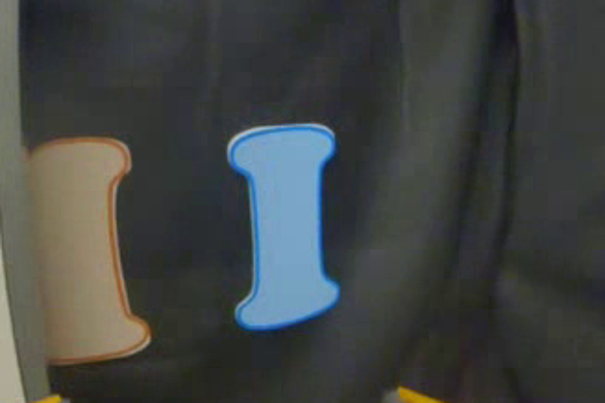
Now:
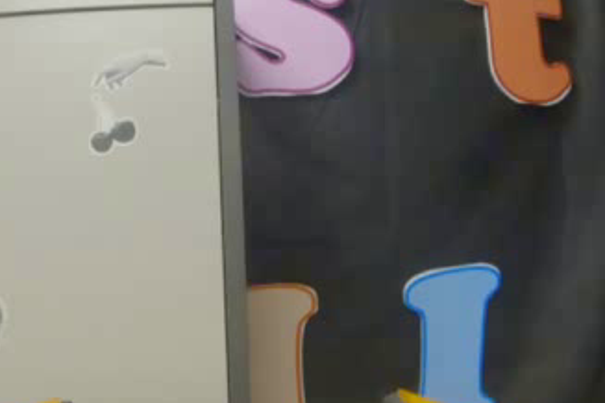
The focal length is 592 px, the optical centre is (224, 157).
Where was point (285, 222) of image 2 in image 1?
[97, 71]
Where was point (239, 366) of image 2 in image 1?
[16, 192]
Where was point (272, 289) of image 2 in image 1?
[80, 143]
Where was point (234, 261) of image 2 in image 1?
[7, 53]
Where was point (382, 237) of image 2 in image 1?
[202, 90]
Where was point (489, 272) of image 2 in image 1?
[322, 134]
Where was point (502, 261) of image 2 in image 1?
[336, 124]
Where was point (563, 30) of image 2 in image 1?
out of view
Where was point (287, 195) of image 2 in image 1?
[91, 45]
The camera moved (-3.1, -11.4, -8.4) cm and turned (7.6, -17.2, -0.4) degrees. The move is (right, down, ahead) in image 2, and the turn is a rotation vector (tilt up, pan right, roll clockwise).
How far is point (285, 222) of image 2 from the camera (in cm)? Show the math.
In image 1: (97, 71)
Lens distortion: too large to triangulate
Depth by eye ≈ 78.2 cm
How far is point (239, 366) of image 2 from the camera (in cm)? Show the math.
In image 1: (16, 192)
Lens distortion: too large to triangulate
Depth by eye ≈ 43.1 cm
